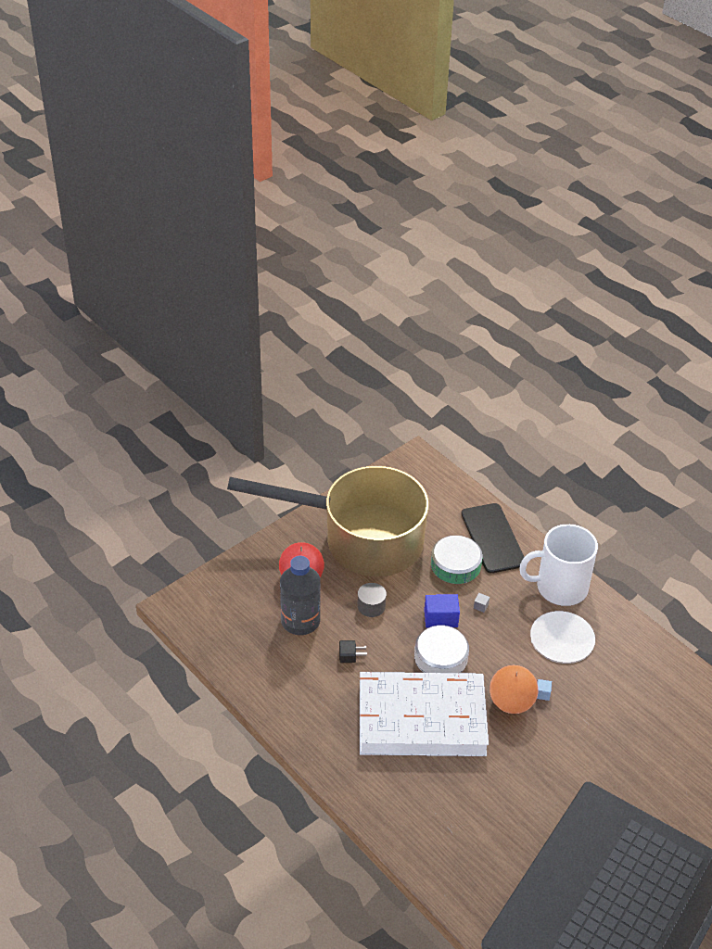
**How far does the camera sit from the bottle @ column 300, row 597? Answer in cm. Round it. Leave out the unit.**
217

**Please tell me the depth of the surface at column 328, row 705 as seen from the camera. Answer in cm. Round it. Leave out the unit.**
214

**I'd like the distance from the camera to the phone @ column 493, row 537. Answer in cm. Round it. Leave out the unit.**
239

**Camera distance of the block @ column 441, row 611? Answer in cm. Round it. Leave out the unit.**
223

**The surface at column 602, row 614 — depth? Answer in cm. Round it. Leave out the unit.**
228

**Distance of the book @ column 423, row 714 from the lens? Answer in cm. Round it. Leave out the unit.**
210

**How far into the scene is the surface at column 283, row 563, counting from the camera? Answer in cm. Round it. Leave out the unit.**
228

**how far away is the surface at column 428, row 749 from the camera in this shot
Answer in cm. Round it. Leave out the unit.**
207

